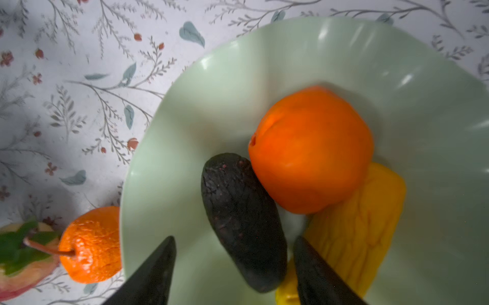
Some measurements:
Q: If the photo is rotated 180 degrees, on which side of the long yellow fruit @ [349, 232] does the dark avocado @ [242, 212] appear, right or left?
A: right
Q: Dragging the long yellow fruit @ [349, 232] to the right in the image: toward the centre or away from the centre?
A: away from the centre
Q: Measuring x from the photo's centre, increasing to the right, is the fruit bowl @ [420, 102]'s horizontal error negative or positive?
A: positive
